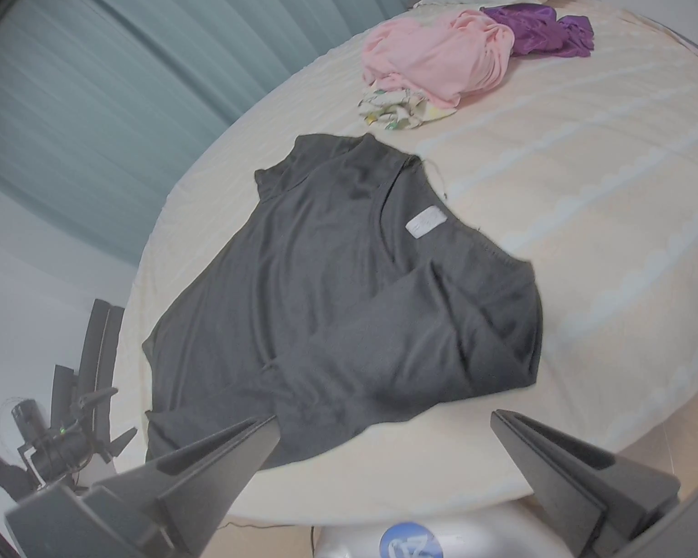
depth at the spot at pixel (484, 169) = 19.3 centimeters
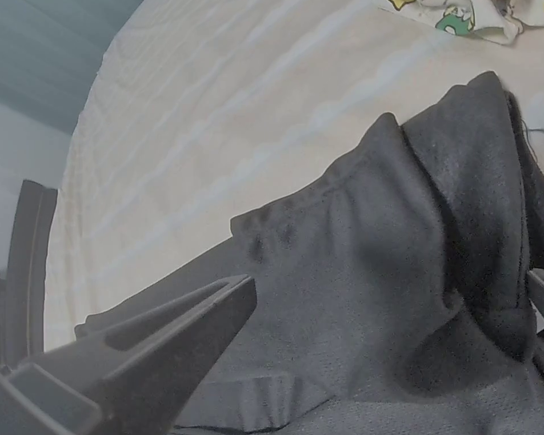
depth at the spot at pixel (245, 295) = 10.1 centimeters
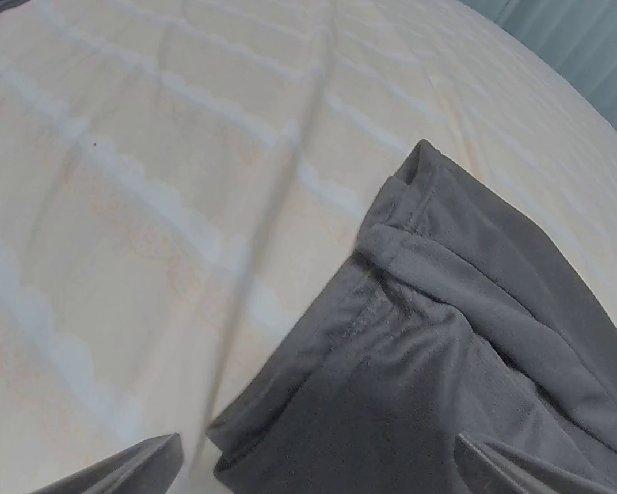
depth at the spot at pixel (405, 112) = 23.9 centimeters
